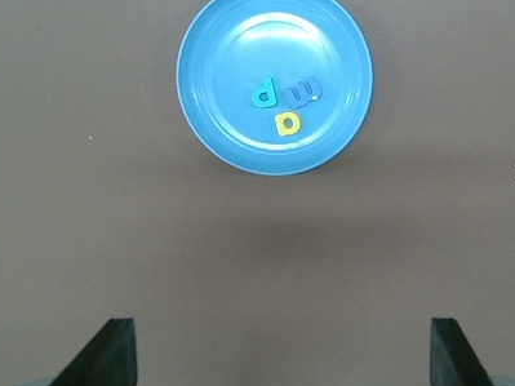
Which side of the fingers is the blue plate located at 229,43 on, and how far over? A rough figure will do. Maybe 8 centimetres to the left.
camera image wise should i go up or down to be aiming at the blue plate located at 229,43 Go up.
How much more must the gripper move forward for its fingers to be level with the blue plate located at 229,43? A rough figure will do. Approx. 36 centimetres.
